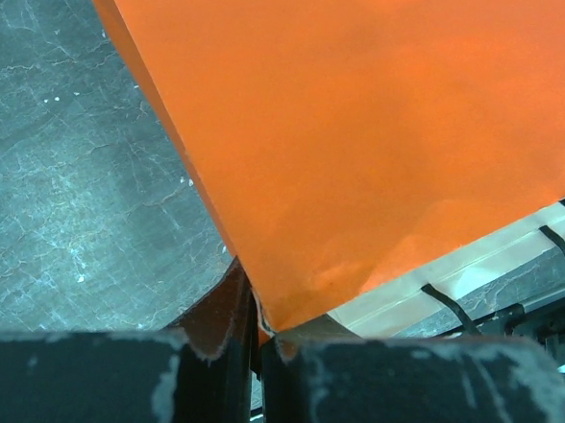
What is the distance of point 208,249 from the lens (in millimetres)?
330

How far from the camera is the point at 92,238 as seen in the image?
0.302 metres

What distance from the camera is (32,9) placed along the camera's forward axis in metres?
0.266

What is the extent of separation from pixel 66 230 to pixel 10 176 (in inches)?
2.08

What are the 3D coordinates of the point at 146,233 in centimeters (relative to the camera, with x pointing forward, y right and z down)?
(31.3, -10.4, 1.7)

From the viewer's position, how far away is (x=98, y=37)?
281 millimetres

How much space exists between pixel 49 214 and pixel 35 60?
4.20 inches

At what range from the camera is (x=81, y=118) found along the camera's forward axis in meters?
0.286

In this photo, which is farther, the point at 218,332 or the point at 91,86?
the point at 91,86

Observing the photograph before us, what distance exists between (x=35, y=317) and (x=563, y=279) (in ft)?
1.657

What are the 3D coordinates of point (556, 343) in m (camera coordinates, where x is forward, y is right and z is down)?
(0.451, 0.289, 0.140)

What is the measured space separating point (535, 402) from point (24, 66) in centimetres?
32.8

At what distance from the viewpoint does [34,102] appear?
0.275 meters

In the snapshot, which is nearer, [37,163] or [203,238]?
[37,163]

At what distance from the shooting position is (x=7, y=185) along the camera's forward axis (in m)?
0.279

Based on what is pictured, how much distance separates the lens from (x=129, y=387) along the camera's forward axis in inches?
1.20

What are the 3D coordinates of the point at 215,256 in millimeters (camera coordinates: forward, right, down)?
(333, -54, 36)

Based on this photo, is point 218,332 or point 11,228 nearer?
point 218,332

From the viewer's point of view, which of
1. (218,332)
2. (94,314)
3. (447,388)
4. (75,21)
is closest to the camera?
(447,388)

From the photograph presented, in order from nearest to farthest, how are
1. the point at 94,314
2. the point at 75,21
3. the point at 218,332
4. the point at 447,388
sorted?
1. the point at 447,388
2. the point at 218,332
3. the point at 75,21
4. the point at 94,314

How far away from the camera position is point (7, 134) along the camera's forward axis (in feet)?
0.898

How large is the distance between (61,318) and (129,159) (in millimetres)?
131

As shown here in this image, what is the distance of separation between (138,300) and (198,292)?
0.047 m
